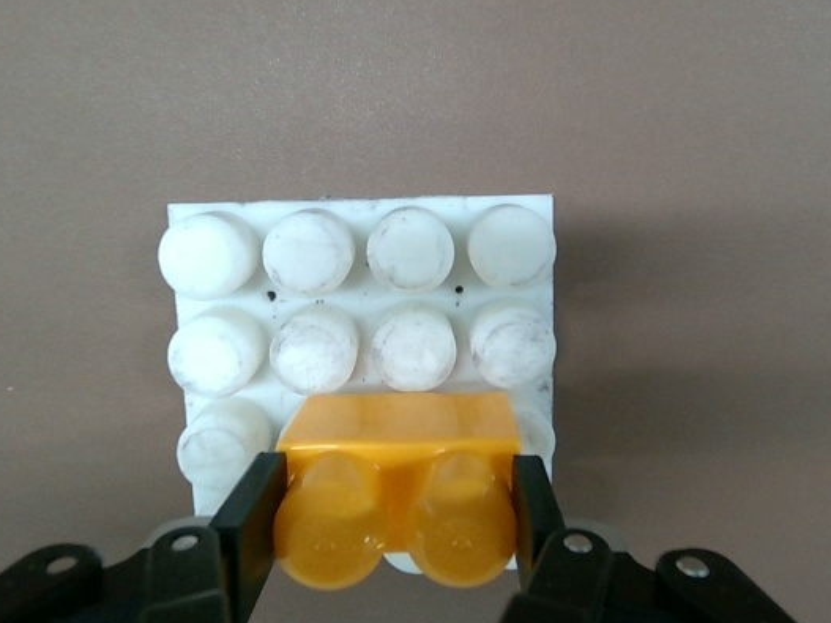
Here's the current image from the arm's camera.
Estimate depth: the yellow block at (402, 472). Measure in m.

Around 0.154 metres.

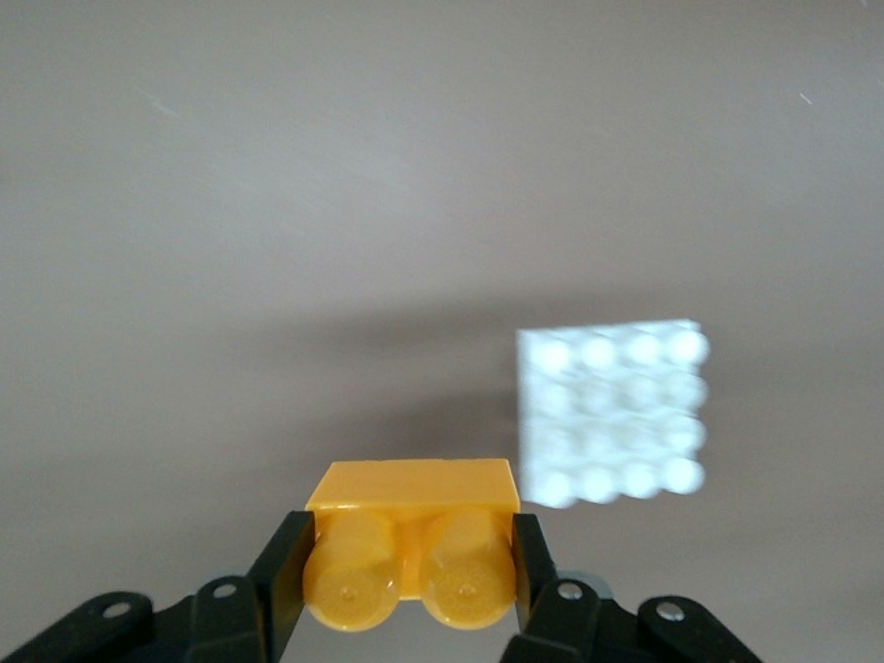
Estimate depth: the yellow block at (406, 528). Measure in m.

Around 0.150 metres.

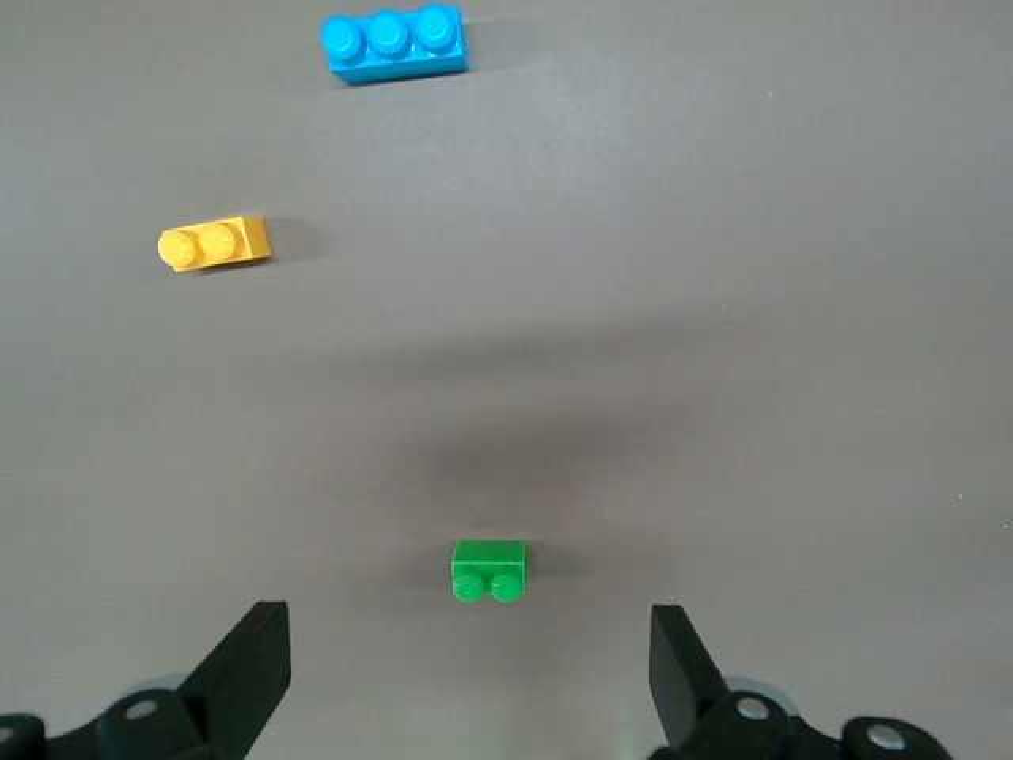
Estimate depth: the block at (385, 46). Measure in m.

Around 0.407 metres.

